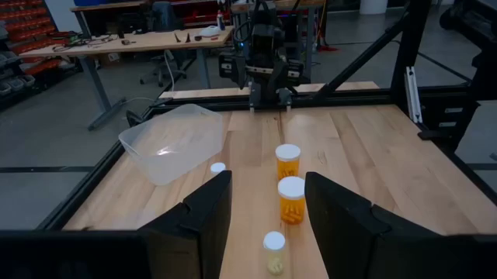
(1) Which object has the greater depth, the small medicine bottle at x=292, y=183 or the small white cap at x=273, y=239?
Solution: The small medicine bottle
(2) I'm curious how wide the small white cap at x=273, y=239 is. A rough figure will do.
Solution: Approximately 0.03 meters
(3) How far is it from the small white cap at x=273, y=239 over to the small medicine bottle at x=292, y=183? A rough figure will do.
Solution: Approximately 0.10 meters
